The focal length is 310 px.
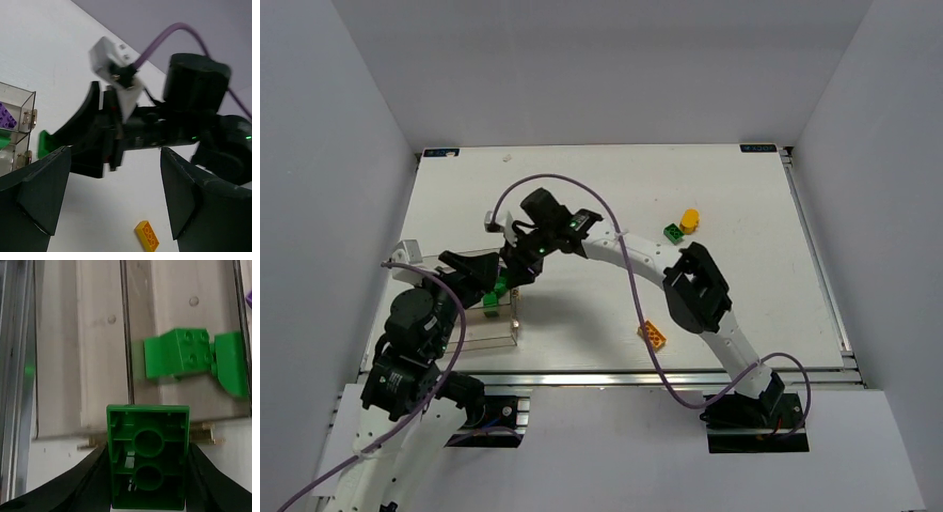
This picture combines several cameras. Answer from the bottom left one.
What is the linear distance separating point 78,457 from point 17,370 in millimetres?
118

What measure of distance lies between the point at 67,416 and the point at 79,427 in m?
0.017

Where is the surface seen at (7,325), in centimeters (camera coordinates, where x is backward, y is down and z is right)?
(-36.1, -6.4, -12.7)

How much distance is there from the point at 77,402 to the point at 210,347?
13.9cm

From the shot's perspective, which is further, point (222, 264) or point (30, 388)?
point (30, 388)

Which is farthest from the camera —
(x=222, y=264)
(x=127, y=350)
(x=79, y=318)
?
(x=79, y=318)

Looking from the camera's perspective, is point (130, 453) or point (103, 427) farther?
point (103, 427)

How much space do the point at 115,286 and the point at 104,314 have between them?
2.9cm

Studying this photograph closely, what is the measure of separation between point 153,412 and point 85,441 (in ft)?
0.582

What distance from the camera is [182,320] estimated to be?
27.5 cm

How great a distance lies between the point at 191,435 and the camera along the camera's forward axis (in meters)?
0.209

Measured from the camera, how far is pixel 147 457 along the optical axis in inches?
5.13

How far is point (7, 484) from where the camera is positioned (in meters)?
0.322

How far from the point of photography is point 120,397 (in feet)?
0.938

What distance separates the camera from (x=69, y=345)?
1.048 ft

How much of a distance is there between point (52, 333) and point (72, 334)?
0.025 m

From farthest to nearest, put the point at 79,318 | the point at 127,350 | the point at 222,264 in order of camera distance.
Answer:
the point at 79,318, the point at 222,264, the point at 127,350

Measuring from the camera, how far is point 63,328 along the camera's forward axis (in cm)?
32.6

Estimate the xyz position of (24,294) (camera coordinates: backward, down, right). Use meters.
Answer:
(-0.362, -0.098, -0.108)

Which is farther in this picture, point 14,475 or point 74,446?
point 14,475

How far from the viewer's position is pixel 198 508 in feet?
0.282

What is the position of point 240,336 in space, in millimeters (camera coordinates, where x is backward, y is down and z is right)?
(-214, -34, 80)

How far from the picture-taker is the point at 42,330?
1.106ft
